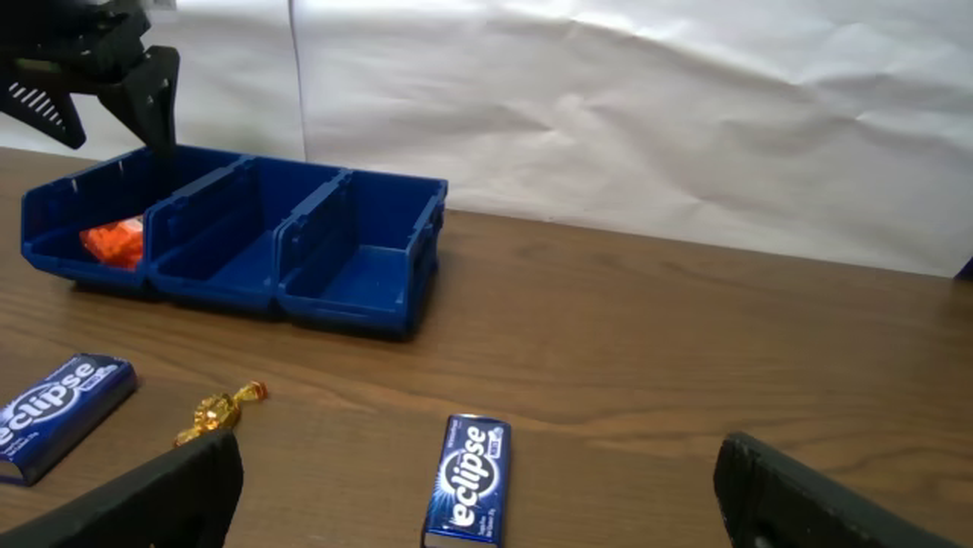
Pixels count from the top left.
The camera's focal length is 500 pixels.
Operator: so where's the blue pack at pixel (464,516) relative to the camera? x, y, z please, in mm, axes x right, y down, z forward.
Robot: (-9, 115, 241)
